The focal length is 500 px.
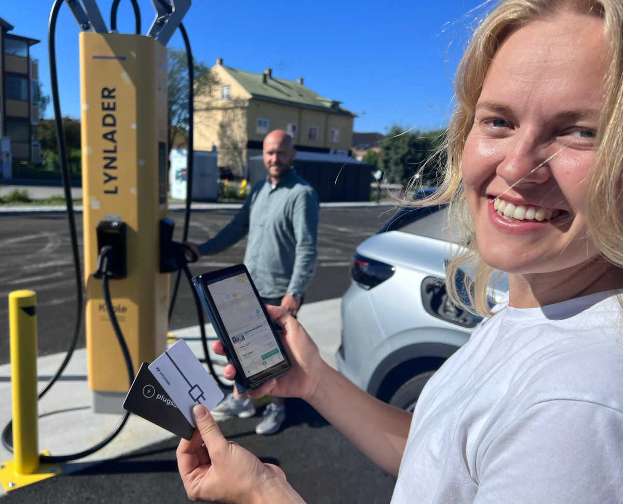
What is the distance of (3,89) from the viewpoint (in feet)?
32.0

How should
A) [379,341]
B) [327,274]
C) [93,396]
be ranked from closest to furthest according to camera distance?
[379,341] < [93,396] < [327,274]

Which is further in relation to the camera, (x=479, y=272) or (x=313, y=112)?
(x=313, y=112)

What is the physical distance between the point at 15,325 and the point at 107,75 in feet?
5.00

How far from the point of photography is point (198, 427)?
3.94 feet

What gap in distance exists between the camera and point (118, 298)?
3248mm

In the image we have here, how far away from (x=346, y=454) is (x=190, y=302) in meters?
3.86

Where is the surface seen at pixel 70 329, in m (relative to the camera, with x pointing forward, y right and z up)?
(5.25, -2.55, -0.82)

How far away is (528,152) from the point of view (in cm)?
87

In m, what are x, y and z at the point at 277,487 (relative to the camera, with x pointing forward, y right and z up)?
(1.08, -0.07, -0.51)

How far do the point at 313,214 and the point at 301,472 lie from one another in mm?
1680

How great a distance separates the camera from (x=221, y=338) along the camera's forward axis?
4.86ft

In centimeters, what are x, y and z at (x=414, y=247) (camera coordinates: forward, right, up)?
(283, 58, 2)

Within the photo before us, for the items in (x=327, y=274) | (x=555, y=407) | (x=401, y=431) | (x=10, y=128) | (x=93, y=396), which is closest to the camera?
(x=555, y=407)

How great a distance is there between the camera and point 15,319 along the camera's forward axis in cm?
267

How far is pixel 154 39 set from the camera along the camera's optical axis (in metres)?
2.96

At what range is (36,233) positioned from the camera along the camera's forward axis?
11.8 meters

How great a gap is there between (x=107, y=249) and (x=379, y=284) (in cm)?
167

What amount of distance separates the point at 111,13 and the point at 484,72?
2.62 m

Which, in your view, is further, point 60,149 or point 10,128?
point 10,128

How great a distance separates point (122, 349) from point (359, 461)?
1.61 meters

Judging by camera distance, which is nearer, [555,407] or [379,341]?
[555,407]

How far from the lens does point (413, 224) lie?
3039 mm
